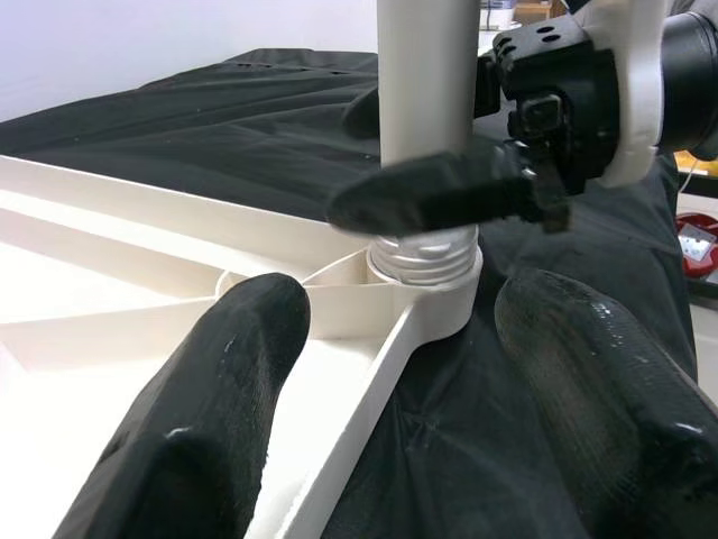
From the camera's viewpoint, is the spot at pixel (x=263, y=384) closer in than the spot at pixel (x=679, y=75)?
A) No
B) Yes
B
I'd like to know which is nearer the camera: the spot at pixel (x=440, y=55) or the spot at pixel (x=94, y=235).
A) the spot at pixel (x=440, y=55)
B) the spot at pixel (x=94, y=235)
A
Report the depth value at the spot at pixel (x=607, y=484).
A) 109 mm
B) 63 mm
B
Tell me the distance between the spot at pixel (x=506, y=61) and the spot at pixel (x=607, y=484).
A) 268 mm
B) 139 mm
B
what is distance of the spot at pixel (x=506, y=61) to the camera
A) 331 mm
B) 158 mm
B
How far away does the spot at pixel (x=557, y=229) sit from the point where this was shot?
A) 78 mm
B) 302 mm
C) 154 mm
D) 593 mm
C
